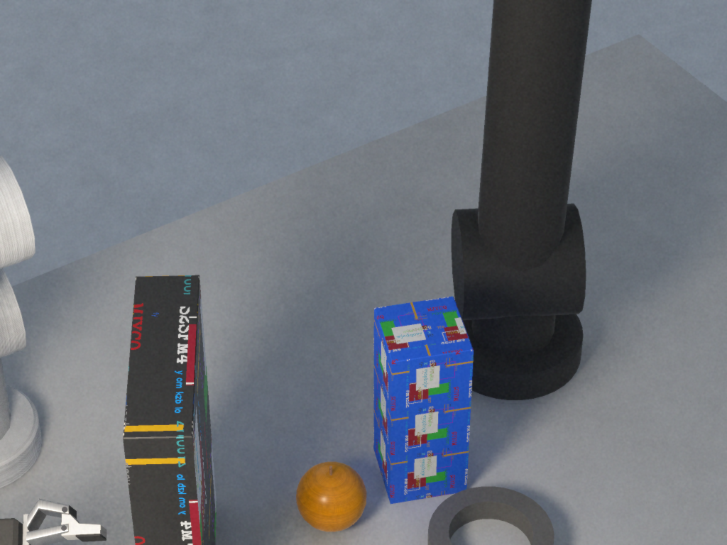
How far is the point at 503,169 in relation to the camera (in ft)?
5.926

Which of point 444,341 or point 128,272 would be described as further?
point 128,272

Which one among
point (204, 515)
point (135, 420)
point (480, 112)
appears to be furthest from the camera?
point (480, 112)

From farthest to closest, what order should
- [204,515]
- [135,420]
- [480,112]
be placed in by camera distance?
1. [480,112]
2. [204,515]
3. [135,420]

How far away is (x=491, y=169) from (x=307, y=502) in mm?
342

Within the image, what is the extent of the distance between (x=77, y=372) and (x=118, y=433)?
0.315 feet

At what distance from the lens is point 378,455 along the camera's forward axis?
75.16 inches

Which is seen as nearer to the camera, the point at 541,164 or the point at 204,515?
the point at 204,515

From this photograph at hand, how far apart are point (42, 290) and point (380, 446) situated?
430 millimetres

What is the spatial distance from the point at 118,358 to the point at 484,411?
0.369m

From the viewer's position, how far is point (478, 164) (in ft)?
7.392

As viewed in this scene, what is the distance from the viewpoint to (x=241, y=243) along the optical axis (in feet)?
7.065

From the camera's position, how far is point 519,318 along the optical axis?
1.941 metres

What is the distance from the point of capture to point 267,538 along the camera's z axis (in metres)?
1.848

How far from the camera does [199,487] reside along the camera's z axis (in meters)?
1.628

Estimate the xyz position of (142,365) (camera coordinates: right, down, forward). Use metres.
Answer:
(-0.175, 0.074, 1.607)

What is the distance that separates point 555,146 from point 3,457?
22.94 inches

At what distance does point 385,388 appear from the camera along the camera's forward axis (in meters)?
1.808

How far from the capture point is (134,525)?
161.5 centimetres

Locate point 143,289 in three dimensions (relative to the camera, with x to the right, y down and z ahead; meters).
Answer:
(-0.181, 0.014, 1.673)

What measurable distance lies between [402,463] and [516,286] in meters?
0.201

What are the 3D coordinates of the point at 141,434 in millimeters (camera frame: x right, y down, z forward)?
(-169, 124, 1551)

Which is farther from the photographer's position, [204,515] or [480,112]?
[480,112]
